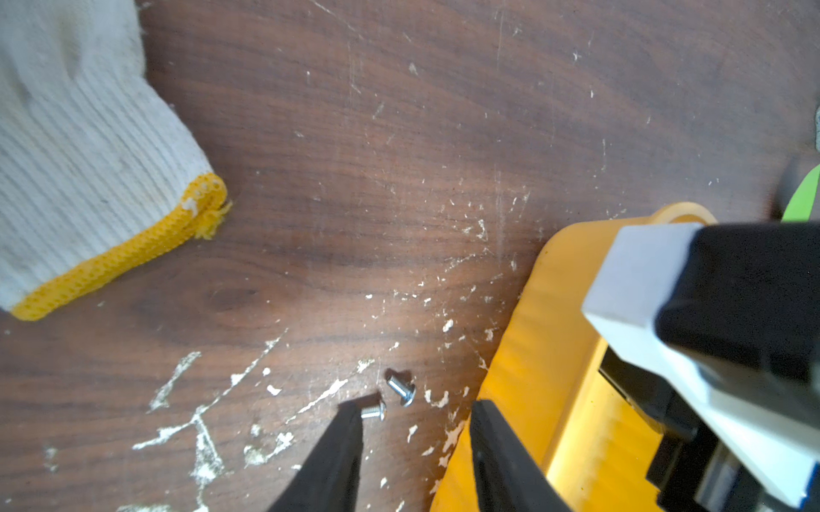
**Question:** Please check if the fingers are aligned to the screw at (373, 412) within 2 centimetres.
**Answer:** No.

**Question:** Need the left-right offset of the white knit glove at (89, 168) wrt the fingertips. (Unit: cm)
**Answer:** Left by 11 centimetres.

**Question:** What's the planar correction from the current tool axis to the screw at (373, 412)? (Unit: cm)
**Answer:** Left by 2 centimetres, down by 5 centimetres.

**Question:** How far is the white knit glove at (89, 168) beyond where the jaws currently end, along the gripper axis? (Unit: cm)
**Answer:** 3 centimetres.

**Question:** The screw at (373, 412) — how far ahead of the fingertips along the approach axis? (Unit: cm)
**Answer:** 4 centimetres.

